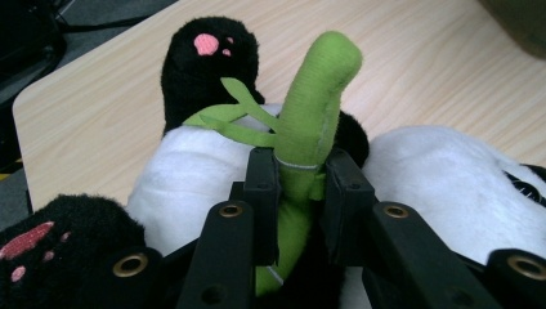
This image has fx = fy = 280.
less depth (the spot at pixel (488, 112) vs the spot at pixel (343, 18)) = spot at pixel (488, 112)
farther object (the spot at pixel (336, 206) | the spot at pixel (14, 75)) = spot at pixel (14, 75)
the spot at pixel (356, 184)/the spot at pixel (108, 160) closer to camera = spot at pixel (356, 184)
